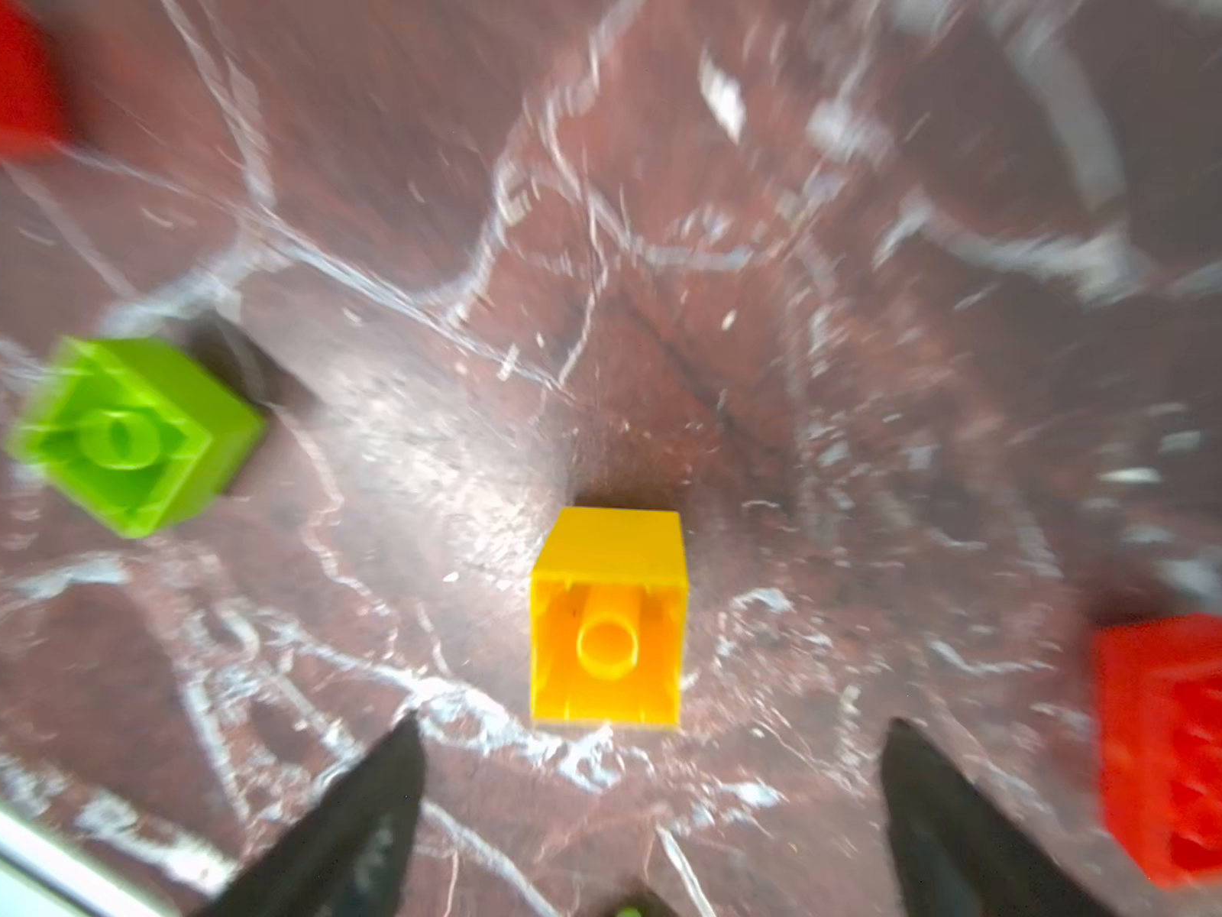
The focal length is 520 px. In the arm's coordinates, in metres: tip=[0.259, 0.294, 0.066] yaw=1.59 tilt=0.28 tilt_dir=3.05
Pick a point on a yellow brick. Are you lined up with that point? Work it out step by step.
Yellow brick: at (605, 620)
Spot straight below the gripper: (651, 689)
Error right in the image ≈ -0.010 m
Error up in the image ≈ 0.015 m
Image right, in the arm's axes = (cos(yaw), sin(yaw)) = (cos(1.59), sin(1.59)) = (-0.019, 1.000)
Image up, in the arm's axes = (-sin(yaw), cos(yaw)) = (-1.000, -0.019)
Move = error right × image right + error up × image up = -0.010 × (-0.019, 1.000) + 0.015 × (-1.000, -0.019) = (-0.015, -0.010) m
Target = tip + move = (0.259, 0.294) + (-0.015, -0.010) = (0.244, 0.284) m
Length of the move = √((-0.015)² + (-0.010)²) = 0.018 m
Lined up (within 0.02 m)? 0.018 < 0.02, so yes
